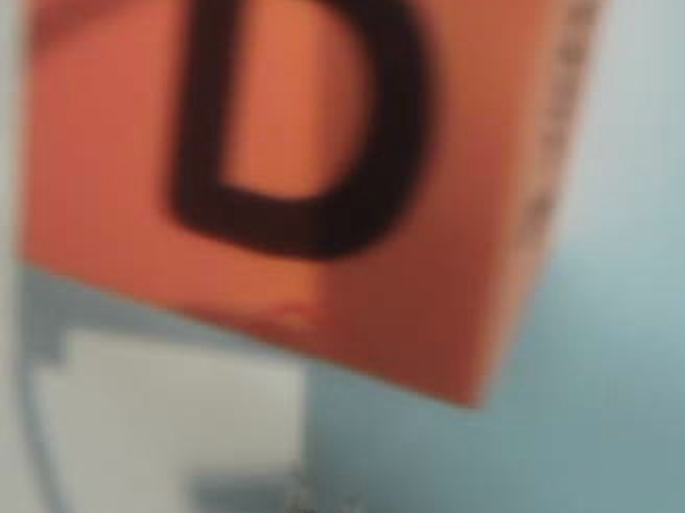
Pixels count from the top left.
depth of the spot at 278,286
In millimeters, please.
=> ~91 mm
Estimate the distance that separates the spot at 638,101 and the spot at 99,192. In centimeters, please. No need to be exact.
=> ~7 cm
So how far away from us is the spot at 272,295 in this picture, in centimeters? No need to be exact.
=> ~9 cm
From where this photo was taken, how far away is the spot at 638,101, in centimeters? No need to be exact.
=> ~12 cm
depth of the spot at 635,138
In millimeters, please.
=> ~125 mm
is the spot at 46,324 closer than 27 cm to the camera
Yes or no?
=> yes
